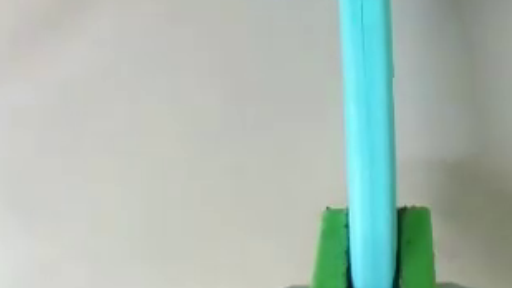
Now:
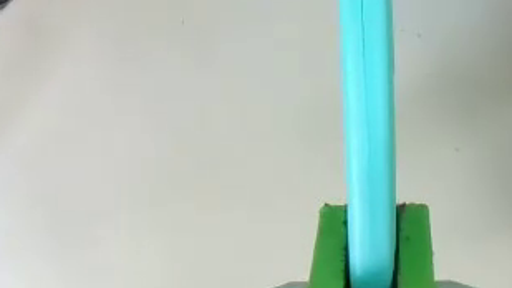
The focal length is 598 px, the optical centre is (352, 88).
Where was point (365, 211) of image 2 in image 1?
moved
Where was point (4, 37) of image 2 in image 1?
out of view
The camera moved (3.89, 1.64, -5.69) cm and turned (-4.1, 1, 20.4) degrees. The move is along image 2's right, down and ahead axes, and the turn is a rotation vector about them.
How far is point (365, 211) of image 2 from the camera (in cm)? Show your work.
Same point in image 1: it moved, so can't triangulate
Depth by eye ~ 11.5 cm
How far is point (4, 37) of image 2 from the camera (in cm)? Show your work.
Same point in image 1: out of view, so can't triangulate
Depth by eye ~ 34.5 cm
